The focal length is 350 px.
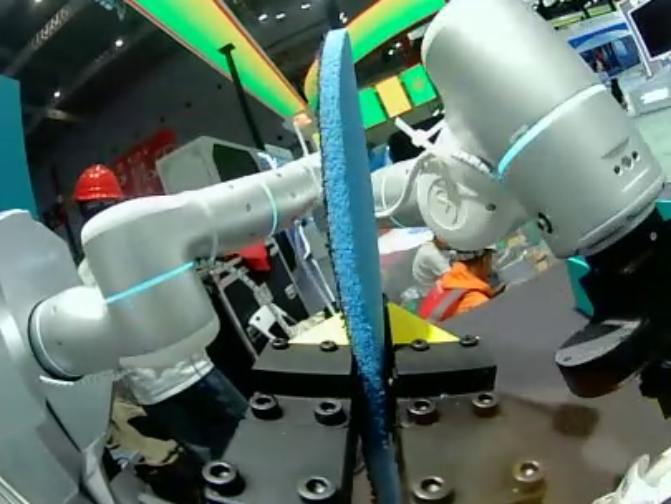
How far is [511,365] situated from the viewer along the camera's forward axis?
2.089 feet

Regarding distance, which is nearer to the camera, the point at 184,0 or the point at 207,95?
the point at 184,0

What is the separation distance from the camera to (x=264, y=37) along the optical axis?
273.46 inches

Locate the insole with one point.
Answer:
(353,297)

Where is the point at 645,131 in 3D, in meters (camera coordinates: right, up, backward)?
(4.897, 1.621, -3.707)

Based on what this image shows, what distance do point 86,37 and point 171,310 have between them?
23.898 ft

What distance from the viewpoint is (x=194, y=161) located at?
4.862 m

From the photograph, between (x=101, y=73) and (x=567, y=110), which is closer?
(x=567, y=110)

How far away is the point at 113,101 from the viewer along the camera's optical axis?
265.10 inches

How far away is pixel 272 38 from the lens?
7.097 metres

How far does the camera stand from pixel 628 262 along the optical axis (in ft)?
0.503

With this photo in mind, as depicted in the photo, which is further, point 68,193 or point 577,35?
point 68,193

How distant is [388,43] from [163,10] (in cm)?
525.9

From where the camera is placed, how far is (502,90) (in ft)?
0.564

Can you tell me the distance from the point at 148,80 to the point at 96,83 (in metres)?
1.351

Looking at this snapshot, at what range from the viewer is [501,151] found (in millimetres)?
197

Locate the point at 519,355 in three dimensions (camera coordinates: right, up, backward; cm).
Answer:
(37.4, -23.6, -64.8)

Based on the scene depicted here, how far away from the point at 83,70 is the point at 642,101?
11.405 metres
